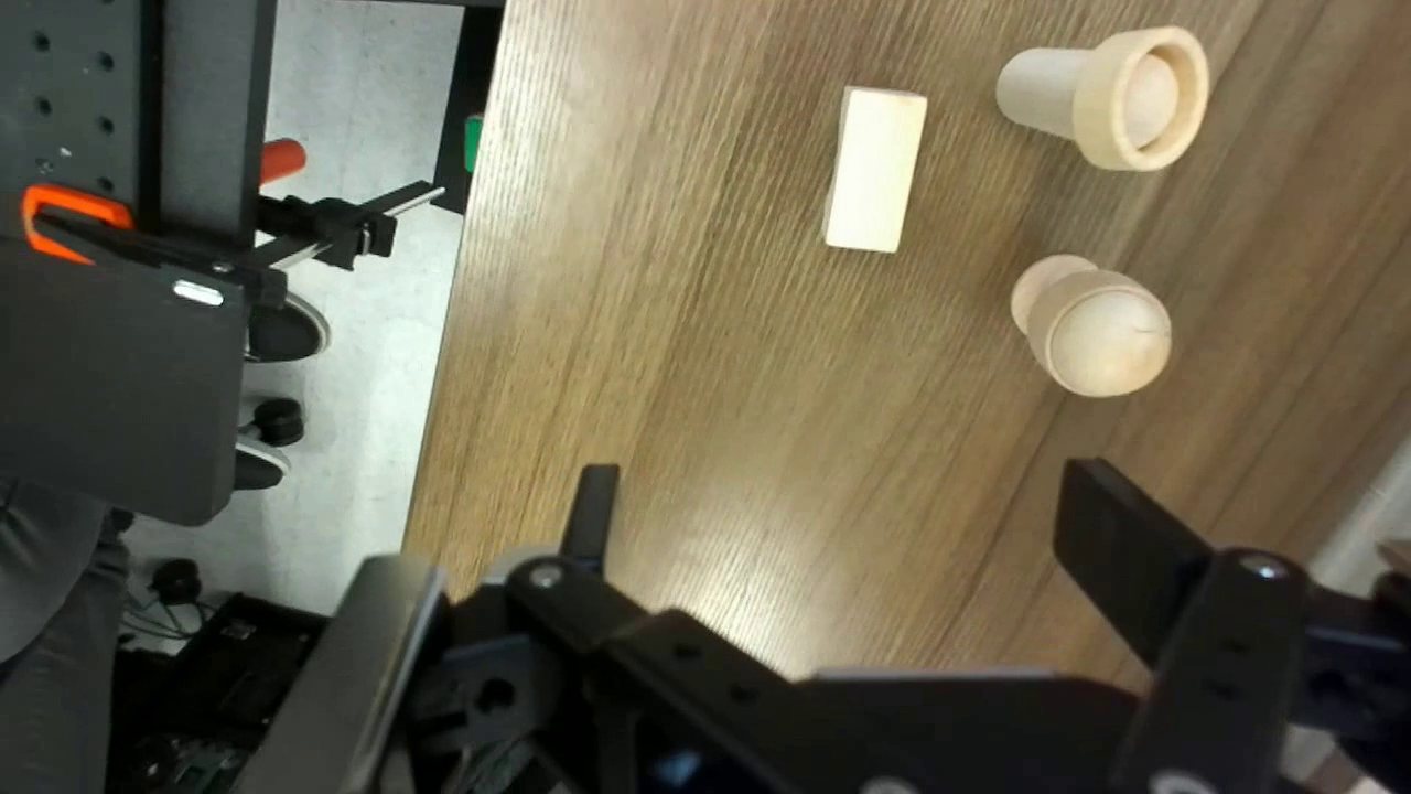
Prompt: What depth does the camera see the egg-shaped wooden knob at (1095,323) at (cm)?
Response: 29.8

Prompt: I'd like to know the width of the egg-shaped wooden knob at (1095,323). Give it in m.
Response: 0.045

